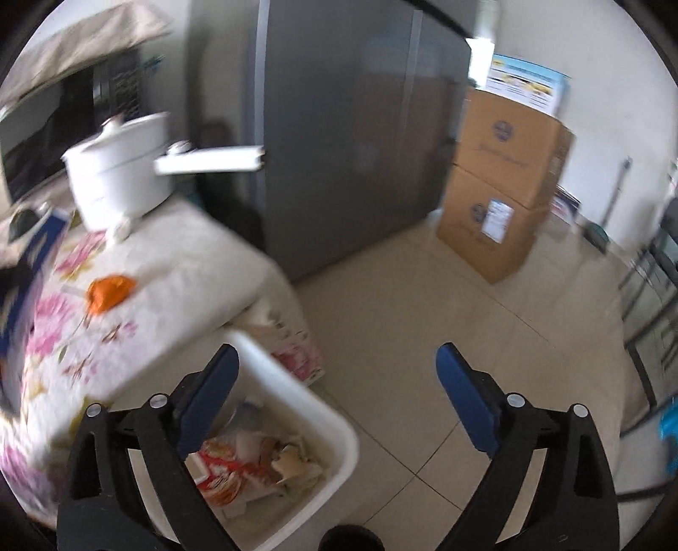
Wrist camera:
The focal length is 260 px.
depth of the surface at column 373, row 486 approx. 36 cm
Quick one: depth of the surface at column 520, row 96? approx. 48 cm
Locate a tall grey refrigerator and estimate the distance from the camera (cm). column 347, row 127, 50 cm
